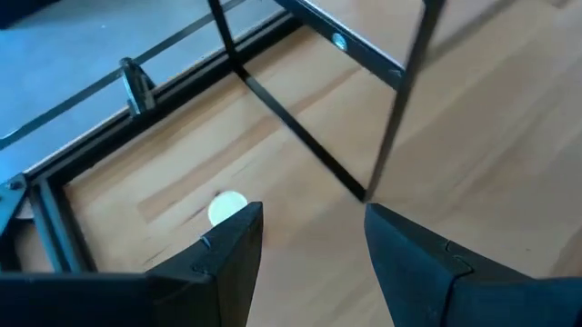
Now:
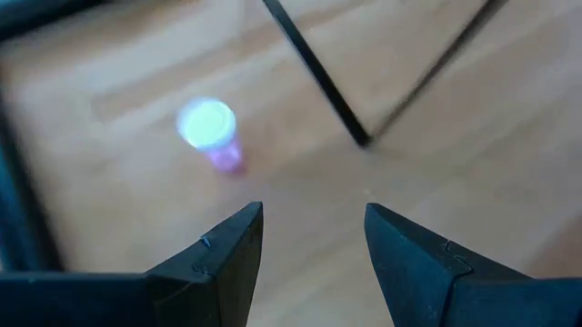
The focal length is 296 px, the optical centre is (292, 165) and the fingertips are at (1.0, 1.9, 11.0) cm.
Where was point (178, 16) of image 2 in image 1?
[196, 127]
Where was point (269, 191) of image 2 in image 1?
[289, 255]
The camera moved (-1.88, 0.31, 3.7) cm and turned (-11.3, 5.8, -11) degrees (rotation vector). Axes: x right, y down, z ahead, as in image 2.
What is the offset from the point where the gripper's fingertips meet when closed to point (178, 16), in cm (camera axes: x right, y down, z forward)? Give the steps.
Match in image 1: (196, 127)
Lens distortion: small
Without the rotation = (196, 127) rotated by (11.3, -5.8, 11) degrees = (171, 40)
Disparity in y = 40 - 16 = 24 px
Pixels from centre = 40 - 165 = -125 px
Depth = (focal length * move down - pixels from centre * move ahead) / disparity = (296 * 0.31 - (-125) * 3.7) / 24 = (91.76 - (-462.5)) / 24 = 554.26 / 24 = 23.1 cm
Right of the camera ≈ -9.0 cm
Down from the camera ≈ -11.8 cm
Offset = (right, down, depth) - fingertips = (-9.0, -11.8, 23.1) - (1.0, 1.9, 11.0) = (-10.0, -13.7, 12.1) cm
If I closed now, would that point be between the fingertips? no
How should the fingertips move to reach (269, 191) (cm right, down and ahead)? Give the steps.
Match in image 1: (289, 255)
Lens distortion: small
Without the rotation = (289, 255) rotated by (11.3, -5.8, 11) degrees = (249, 190)
Disparity in x = 249 - 269 = -20 px
Pixels from centre = 249 - 292 = -43 px
Depth = (focal length * move right - pixels from centre * move ahead) / disparity = (296 * (-1.88) - (-43) * 3.7) / (-20) = (-556.48 - (-159.1)) / (-20) = -397.38 / (-20) = 19.9 cm
Right of the camera = (x - centre x) * depth / focal length = (269 - 292) * 19.9 / 296 = -1.5 cm
Down from the camera = (y - centre y) * depth / focal length = (191 - 165) * 19.9 / 296 = 1.7 cm
Offset = (right, down, depth) - fingertips = (-1.5, 1.7, 19.9) - (1.0, 1.9, 11.0) = (-2.5, -0.2, 8.9) cm
If I closed now, would that point be between the fingertips? no
